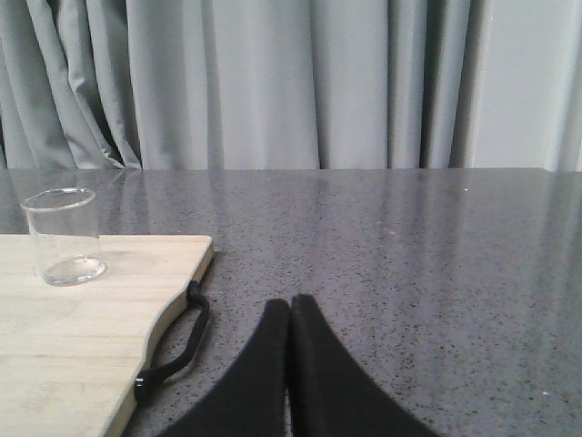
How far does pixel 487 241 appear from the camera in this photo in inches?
17.06

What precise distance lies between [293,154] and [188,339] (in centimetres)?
48.2

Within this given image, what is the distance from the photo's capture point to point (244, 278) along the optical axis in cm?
37.2

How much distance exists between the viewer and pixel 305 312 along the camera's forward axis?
0.104 meters

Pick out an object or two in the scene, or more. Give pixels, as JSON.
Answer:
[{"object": "beaker", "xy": [63, 236]}]

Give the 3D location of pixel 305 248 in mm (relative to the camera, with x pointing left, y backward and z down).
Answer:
(-11, -425, 38)

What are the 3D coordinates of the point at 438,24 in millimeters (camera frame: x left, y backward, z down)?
(-212, -658, -271)

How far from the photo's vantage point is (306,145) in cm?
71.6

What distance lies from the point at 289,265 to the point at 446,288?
13.1 cm

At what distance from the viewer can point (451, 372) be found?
0.854 feet

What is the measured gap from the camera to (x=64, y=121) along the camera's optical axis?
0.720 meters

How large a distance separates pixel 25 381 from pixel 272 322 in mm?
205

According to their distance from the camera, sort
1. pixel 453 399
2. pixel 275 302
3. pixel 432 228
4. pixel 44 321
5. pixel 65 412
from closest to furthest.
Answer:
pixel 275 302 < pixel 65 412 < pixel 453 399 < pixel 44 321 < pixel 432 228

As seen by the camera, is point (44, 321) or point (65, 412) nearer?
point (65, 412)

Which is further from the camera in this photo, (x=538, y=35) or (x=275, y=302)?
(x=538, y=35)

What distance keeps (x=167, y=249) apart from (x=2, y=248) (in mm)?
150

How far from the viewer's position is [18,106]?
704mm

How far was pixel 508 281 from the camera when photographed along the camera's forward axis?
1.176ft
